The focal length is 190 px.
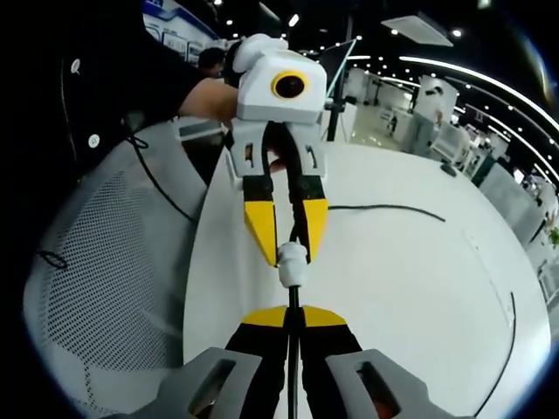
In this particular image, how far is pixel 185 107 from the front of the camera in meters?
0.222

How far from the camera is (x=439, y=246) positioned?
0.272 metres

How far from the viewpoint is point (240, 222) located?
285 mm

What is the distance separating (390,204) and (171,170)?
43.2 centimetres

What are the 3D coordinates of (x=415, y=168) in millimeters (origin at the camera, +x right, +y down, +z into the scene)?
(469, -173, 541)

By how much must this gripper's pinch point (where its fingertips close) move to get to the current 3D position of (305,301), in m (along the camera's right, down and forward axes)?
(0.018, 0.037, 0.072)

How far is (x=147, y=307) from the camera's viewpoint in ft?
0.473

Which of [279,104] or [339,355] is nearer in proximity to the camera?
[339,355]

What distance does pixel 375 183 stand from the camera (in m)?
0.414

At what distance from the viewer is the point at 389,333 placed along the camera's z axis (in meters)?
0.164

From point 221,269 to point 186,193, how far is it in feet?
0.522

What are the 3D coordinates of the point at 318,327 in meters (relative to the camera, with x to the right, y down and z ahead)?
(0.015, 0.053, 0.076)

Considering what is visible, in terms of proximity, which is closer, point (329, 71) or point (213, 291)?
point (213, 291)

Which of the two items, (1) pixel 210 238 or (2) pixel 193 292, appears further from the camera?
(1) pixel 210 238

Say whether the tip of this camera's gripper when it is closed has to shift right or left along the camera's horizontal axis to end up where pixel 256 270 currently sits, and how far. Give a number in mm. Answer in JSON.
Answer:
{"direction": "left", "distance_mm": 42}

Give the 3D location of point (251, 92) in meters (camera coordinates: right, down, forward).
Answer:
(-0.027, -0.096, 0.119)

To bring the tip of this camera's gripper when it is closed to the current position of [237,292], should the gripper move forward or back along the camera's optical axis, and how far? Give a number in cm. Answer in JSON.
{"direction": "forward", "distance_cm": 7.3}

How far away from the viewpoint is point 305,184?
0.153 metres

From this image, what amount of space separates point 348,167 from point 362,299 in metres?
0.361

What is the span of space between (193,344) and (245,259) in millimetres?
129

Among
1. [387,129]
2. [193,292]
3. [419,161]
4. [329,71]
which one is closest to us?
[193,292]

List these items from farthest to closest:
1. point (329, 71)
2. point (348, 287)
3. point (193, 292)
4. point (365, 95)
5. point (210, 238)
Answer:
point (365, 95), point (329, 71), point (210, 238), point (348, 287), point (193, 292)

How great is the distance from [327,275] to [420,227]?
0.804ft

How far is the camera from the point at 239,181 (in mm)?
144

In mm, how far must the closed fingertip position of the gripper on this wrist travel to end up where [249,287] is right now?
96

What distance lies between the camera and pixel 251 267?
227 mm

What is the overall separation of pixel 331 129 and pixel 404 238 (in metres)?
0.595
